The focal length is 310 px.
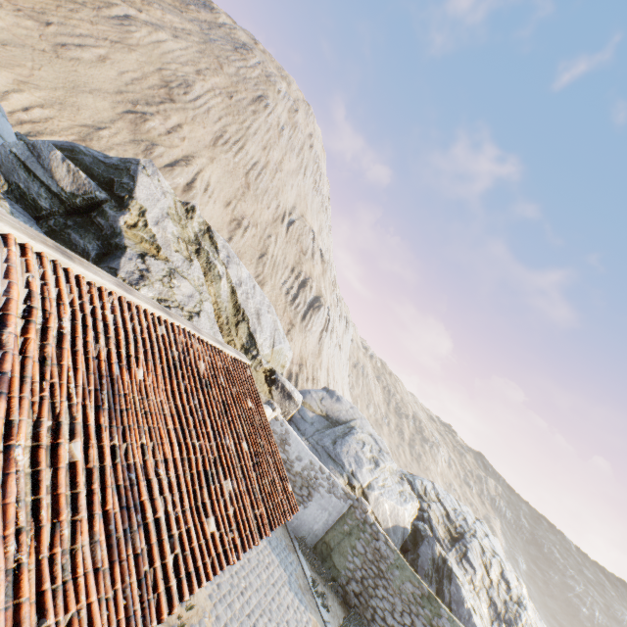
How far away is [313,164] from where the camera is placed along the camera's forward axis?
7012cm

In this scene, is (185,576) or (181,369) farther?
(181,369)

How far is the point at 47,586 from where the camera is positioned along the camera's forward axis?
7.78 ft

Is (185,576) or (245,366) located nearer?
(185,576)

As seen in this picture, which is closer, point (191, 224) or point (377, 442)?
point (191, 224)

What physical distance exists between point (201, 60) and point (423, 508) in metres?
59.5

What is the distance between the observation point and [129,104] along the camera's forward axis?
31.2m

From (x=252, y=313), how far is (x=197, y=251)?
13.7 ft

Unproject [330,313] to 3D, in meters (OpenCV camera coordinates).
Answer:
(2.72, -0.08, 49.69)

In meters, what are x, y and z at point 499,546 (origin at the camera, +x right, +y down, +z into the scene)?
(14.84, 18.60, 25.06)

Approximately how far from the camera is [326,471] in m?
14.5

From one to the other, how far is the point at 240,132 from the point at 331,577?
168ft

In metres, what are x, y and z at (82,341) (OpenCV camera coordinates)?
(-2.88, 0.35, 3.91)

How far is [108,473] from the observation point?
3.32 m

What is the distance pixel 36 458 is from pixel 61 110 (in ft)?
110

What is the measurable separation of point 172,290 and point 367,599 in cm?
1484

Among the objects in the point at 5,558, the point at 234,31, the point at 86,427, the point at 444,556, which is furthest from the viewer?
the point at 234,31

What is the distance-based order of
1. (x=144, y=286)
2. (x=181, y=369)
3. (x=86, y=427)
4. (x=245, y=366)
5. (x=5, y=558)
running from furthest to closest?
(x=144, y=286)
(x=245, y=366)
(x=181, y=369)
(x=86, y=427)
(x=5, y=558)

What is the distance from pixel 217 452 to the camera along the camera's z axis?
18.5ft

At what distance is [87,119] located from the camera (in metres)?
26.8

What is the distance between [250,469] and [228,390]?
1.78 metres

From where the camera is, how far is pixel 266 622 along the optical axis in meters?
8.76

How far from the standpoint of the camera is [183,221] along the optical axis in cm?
1576
